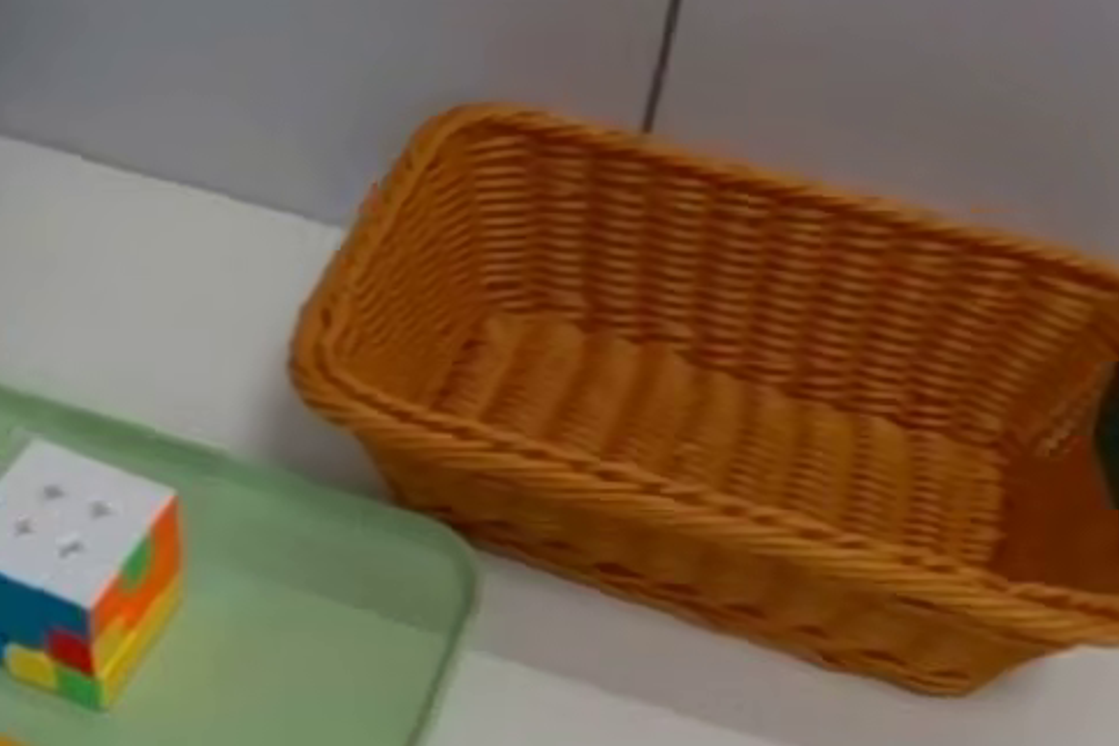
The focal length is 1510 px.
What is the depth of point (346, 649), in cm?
51.3
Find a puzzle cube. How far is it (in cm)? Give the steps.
Position in the image: (63, 550)
Edge pixels: (20, 678), (103, 464)
Apparent size = √((103 − 20)² + (678 − 464)²) = 230 px
Actual size ≈ 7.4 cm
Depth = focal length × actual size ÷ apparent size = 1510 × 7.4 ÷ 230 = 48.6 cm
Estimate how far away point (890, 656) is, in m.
0.505
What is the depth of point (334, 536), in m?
0.547
